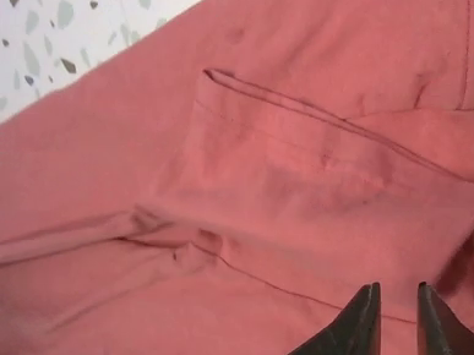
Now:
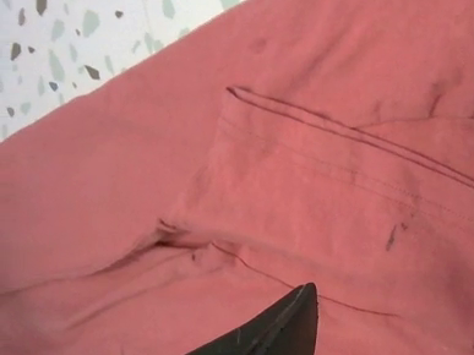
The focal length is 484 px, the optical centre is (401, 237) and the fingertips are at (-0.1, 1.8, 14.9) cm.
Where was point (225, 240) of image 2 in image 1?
[201, 231]
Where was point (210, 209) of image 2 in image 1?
[182, 195]
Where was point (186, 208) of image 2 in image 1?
[158, 194]
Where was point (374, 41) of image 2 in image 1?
[355, 29]
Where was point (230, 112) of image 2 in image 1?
[204, 95]
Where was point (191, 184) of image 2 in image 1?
[164, 170]
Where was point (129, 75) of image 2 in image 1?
[103, 68]
